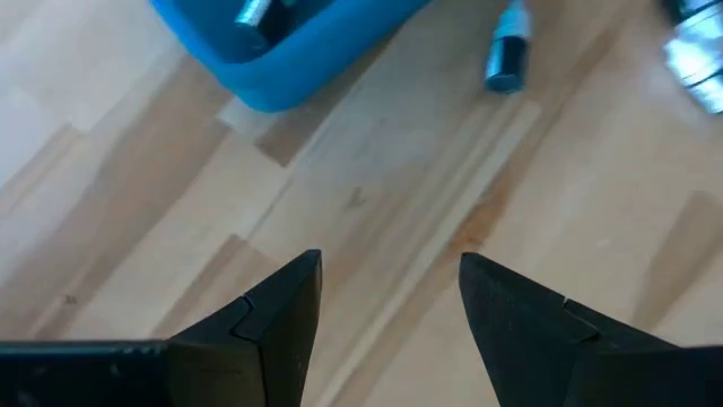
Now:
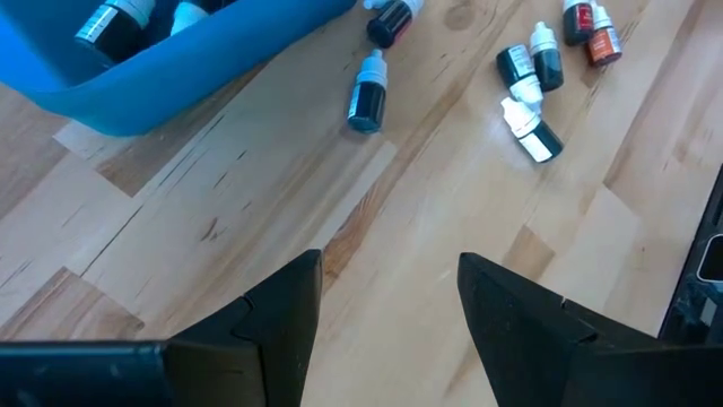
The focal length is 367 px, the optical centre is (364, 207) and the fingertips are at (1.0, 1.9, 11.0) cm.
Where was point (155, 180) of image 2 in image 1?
[303, 151]
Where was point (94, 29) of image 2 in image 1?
[252, 14]
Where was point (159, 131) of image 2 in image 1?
[305, 105]
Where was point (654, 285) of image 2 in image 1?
out of view
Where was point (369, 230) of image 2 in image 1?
[513, 195]
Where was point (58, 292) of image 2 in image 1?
[230, 256]
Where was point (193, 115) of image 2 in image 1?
[334, 88]
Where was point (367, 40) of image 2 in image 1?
out of view
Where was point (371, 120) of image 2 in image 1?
[515, 78]
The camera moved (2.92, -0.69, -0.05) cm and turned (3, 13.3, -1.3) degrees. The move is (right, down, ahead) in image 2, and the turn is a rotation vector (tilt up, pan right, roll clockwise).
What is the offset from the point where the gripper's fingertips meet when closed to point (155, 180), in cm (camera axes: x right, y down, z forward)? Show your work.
In image 1: (303, 151)
Lens distortion: small
With the camera's turn undone = (303, 151) rotated by (-3, -13.3, 1.3) degrees = (212, 165)
Shift in x = 212 − 155 = 57 px
Pixels from centre = 212 − 364 = -152 px
Depth = (focal length × move right − pixels from centre × move ahead) / shift = (367 × 2.92 − (-152) × (-0.05)) / 57 = (1071.64 − 7.6) / 57 = 1064.04 / 57 = 18.7 cm
Right of the camera = (x − centre x) × depth / focal length = (155 − 364) × 18.7 / 367 = -10.6 cm
Down from the camera = (y − centre y) × depth / focal length = (180 − 207) × 18.7 / 367 = -1.4 cm
From the fingertips = (right, down, depth) − fingertips = (-10.6, -1.4, 18.7) − (1.0, 1.9, 11.0) = (-11.6, -3.3, 7.7) cm
Would closing now pinch that exact spot? no
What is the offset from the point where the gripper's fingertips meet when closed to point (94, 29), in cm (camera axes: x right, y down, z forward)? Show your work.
In image 1: (252, 14)
Lens distortion: small
With the camera's turn undone = (252, 14) rotated by (-3, -13.3, 1.3) degrees = (159, 16)
Shift in x = 159 − 94 = 65 px
Pixels from centre = 159 − 364 = -205 px
Depth = (focal length × move right − pixels from centre × move ahead) / shift = (367 × 2.92 − (-205) × (-0.05)) / 65 = (1071.64 − 10.25) / 65 = 1061.39 / 65 = 16.3 cm
Right of the camera ≈ -12.2 cm
Down from the camera ≈ -8.0 cm
From the fingertips = (right, down, depth) − fingertips = (-12.2, -8.0, 16.3) − (1.0, 1.9, 11.0) = (-13.2, -9.9, 5.3) cm
Would closing now pinch that exact spot? no
